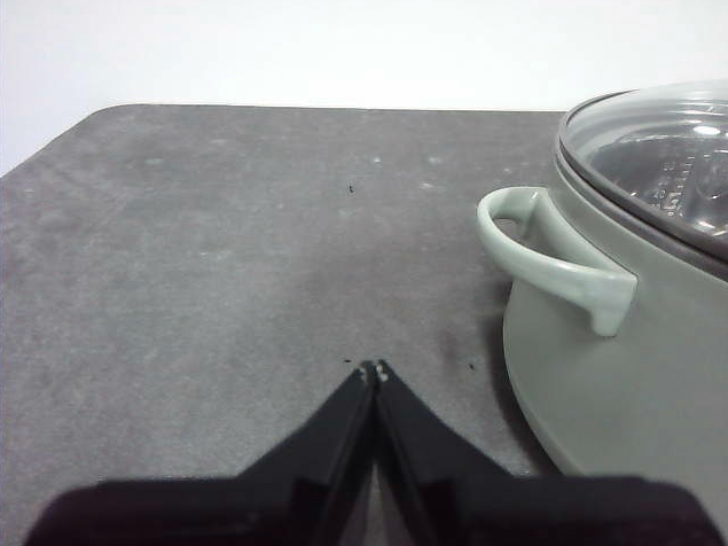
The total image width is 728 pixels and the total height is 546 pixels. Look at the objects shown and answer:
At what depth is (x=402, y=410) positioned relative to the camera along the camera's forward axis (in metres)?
0.101

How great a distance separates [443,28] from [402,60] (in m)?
0.065

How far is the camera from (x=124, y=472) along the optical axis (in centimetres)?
24.7

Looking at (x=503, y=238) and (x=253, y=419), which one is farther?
(x=253, y=419)

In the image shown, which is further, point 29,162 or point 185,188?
point 29,162

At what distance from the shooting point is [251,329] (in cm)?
33.3

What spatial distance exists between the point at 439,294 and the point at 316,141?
0.332 m

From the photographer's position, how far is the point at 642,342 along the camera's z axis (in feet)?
0.567

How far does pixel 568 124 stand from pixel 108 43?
2.189ft

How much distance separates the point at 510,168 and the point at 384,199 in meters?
0.162

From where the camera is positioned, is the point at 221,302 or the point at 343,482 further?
the point at 221,302

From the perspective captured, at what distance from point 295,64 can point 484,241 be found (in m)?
0.602

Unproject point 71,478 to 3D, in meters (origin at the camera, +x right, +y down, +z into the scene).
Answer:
(-0.135, 0.095, 0.243)

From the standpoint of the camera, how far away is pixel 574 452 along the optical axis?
0.215 metres

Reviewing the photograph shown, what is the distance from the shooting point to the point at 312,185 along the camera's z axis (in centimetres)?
52.1

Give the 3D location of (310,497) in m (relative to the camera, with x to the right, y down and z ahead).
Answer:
(-0.006, 0.027, 0.063)

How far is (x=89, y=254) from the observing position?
0.405m

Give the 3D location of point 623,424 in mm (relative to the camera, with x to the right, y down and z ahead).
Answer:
(94, 55, 189)

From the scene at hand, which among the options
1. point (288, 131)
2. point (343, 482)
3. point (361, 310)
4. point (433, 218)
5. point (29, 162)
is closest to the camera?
point (343, 482)

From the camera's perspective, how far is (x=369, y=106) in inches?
29.43

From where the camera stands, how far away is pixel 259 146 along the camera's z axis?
24.01 inches

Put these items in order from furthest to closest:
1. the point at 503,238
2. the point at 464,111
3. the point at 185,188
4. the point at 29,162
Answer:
the point at 464,111 → the point at 29,162 → the point at 185,188 → the point at 503,238

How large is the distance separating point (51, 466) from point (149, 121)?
537mm
